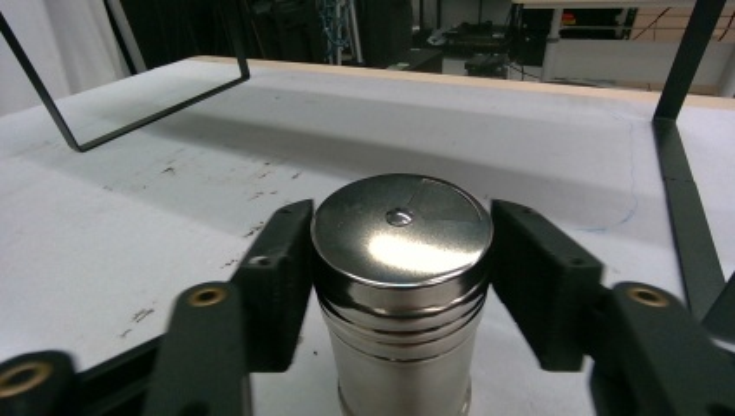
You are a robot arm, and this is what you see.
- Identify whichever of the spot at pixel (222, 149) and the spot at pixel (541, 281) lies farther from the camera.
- The spot at pixel (222, 149)
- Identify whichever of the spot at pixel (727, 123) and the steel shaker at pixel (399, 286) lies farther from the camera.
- The spot at pixel (727, 123)
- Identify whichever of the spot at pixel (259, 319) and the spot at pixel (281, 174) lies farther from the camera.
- The spot at pixel (281, 174)
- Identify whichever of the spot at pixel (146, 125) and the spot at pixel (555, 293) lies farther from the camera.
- The spot at pixel (146, 125)
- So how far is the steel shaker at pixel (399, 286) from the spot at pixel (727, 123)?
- About 34.0 cm
